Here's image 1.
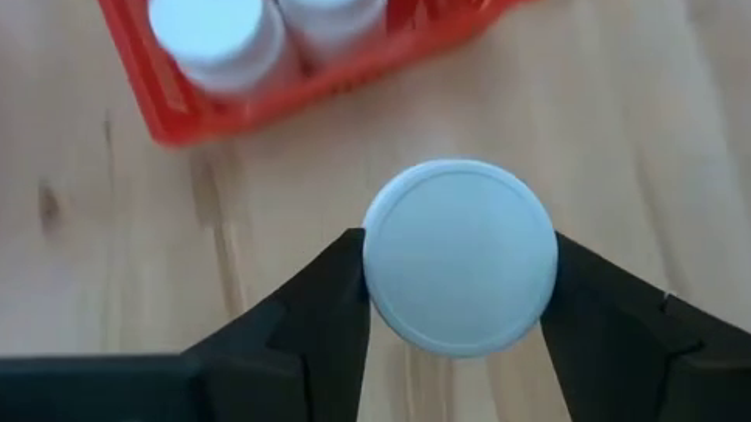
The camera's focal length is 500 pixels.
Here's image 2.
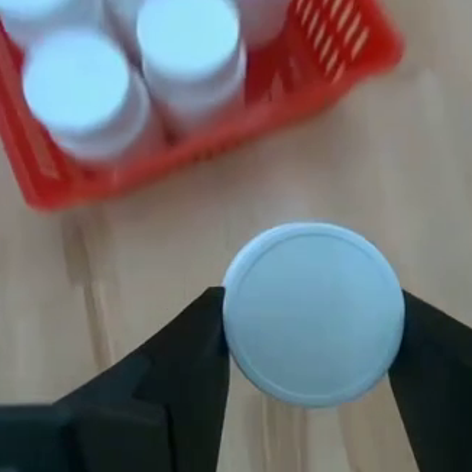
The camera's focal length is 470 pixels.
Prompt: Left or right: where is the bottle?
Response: left

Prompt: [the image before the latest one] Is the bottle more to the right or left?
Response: left

